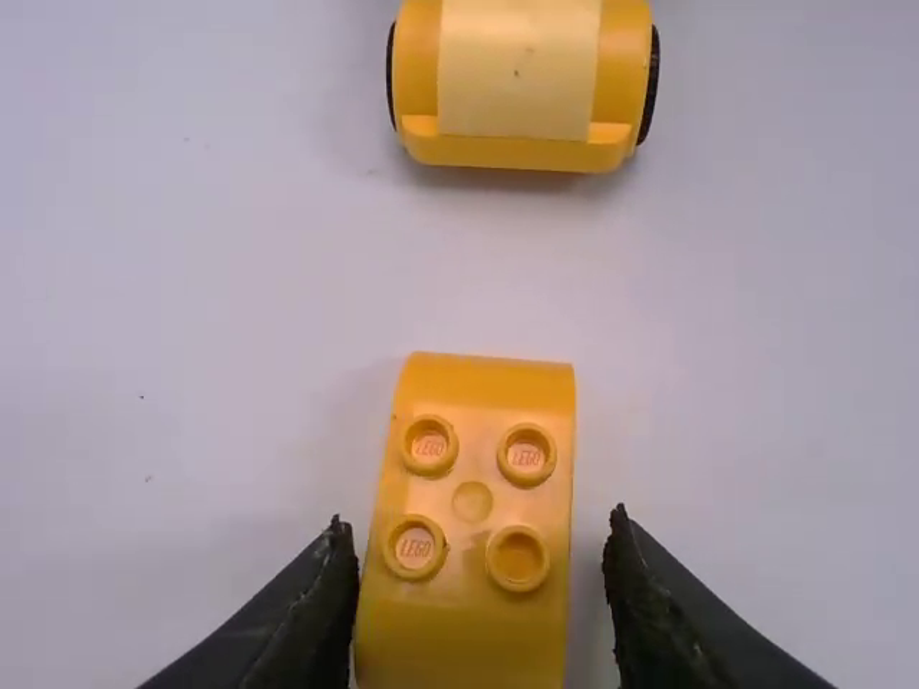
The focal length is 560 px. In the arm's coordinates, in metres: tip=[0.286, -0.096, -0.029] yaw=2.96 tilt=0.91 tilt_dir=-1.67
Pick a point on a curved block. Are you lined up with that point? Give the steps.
Curved block: pixel (471, 503)
Going straight down, the gripper lands at: (474, 553)
Gap right in the picture ≈ 0.001 m
Gap up in the picture ≈ 0.006 m
Picture right, in the arm's axes = (cos(yaw), sin(yaw)) = (cos(2.96), sin(2.96)) = (-0.984, 0.181)
Picture up, in the arm's axes = (-sin(yaw), cos(yaw)) = (-0.181, -0.984)
Move = gap right × picture right + gap up × picture up = 0.001 × (-0.984, 0.181) + 0.006 × (-0.181, -0.984) = (-0.002, -0.006) m
New position = tip + move = (0.286, -0.096) + (-0.002, -0.006) = (0.284, -0.102) m
Distance to move = √((-0.002)² + (-0.006)²) = 0.006 m
Lined up (within 0.02 m)? 0.006 < 0.02, so yes
